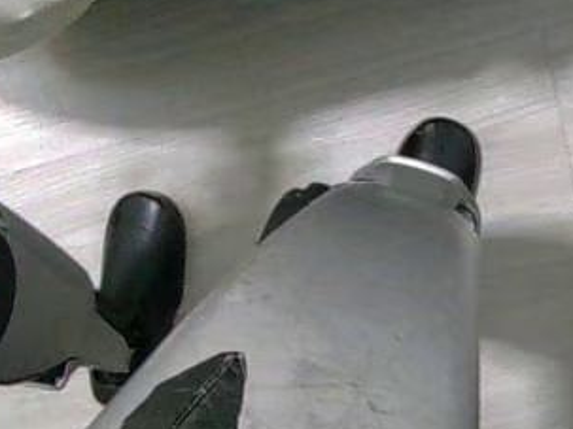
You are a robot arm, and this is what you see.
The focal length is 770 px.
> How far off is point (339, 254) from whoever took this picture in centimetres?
19.0 cm.
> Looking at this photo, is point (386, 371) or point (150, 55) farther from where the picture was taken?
Point (150, 55).
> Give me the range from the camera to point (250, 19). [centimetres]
63.3 cm.
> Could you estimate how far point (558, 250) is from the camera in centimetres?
60.9 cm.
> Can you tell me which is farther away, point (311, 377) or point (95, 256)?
Point (95, 256).
